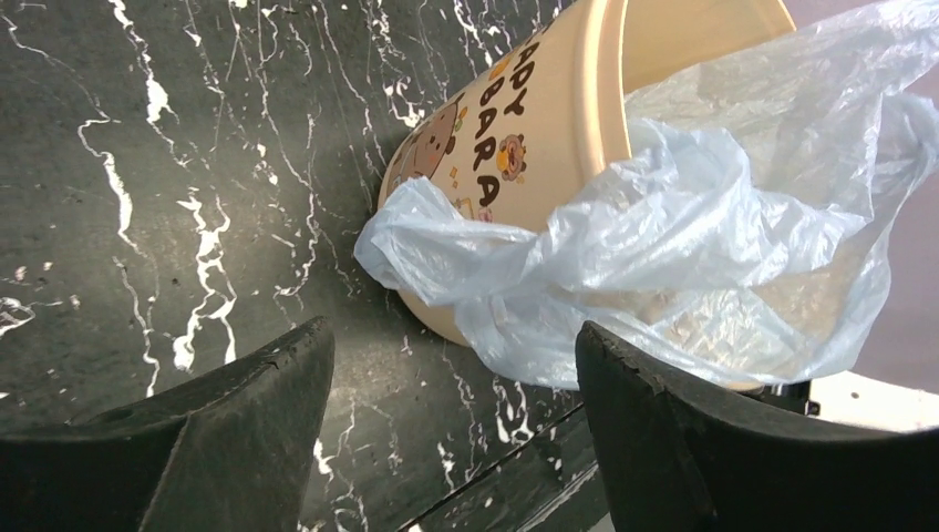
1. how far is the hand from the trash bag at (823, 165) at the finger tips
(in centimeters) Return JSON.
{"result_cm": 22.4}
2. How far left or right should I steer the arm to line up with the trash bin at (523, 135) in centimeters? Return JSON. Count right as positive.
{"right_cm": 3.1}
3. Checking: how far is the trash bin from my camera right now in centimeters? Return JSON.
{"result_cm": 22.2}
